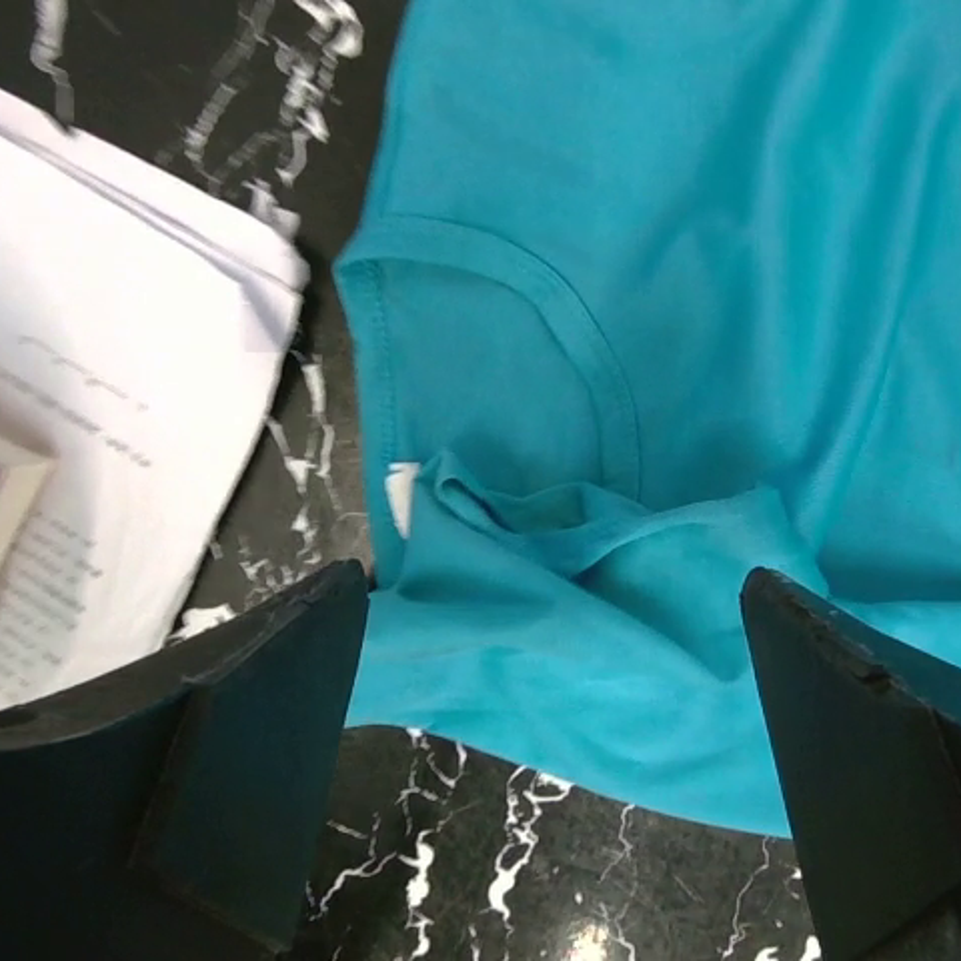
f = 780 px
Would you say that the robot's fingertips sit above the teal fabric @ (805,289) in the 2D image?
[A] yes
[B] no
B
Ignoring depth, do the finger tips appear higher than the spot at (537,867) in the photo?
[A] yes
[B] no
A
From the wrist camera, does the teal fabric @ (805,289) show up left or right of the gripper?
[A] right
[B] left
A
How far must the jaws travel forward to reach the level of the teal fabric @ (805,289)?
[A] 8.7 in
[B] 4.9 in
B
